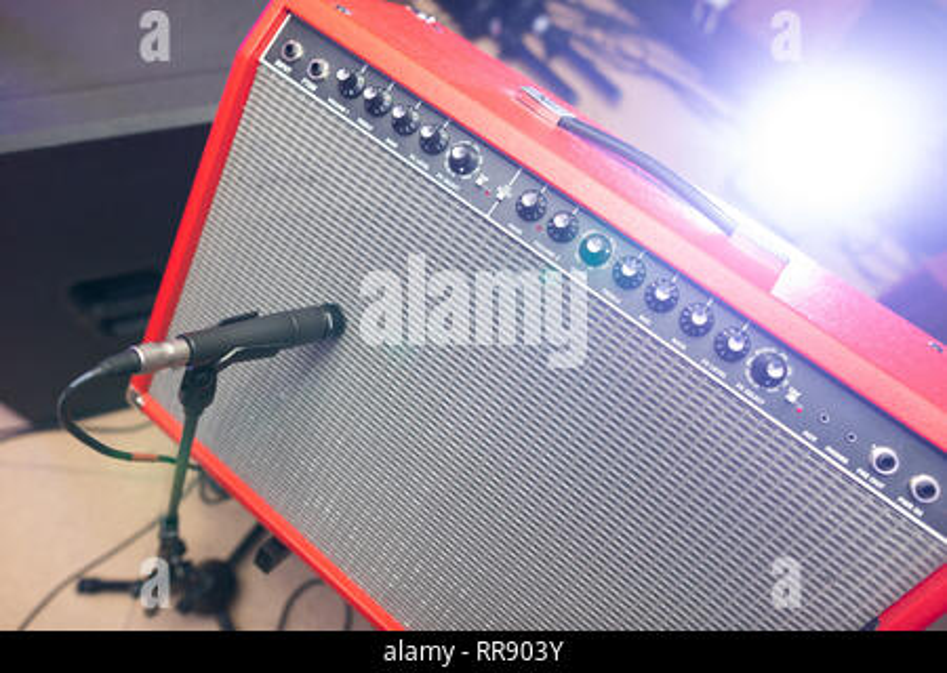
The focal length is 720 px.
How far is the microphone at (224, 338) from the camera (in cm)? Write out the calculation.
Edges: (107, 368), (343, 313)
Actual size parallel to the image plane ~ 20.2 cm
Apparent size = sqrt((343 - 107)**2 + (368 - 313)**2) = 242 px
Distance from the camera = focal length * actual size / apparent size = 720 * 20.2 / 242 = 60.1 cm
